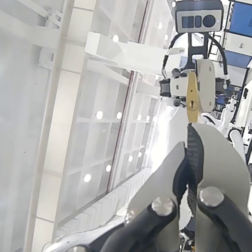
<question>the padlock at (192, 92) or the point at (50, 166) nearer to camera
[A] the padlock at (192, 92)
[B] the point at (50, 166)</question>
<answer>A</answer>
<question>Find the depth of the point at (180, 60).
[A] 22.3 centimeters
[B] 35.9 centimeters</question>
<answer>B</answer>
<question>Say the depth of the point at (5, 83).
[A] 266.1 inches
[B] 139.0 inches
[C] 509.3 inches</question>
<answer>B</answer>
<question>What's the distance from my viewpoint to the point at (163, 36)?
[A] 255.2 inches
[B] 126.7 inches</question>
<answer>A</answer>
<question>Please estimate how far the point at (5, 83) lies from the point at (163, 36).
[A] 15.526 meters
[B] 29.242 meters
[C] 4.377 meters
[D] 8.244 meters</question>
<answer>C</answer>
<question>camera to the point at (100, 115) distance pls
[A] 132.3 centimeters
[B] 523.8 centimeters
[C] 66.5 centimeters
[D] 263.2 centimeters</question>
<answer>B</answer>
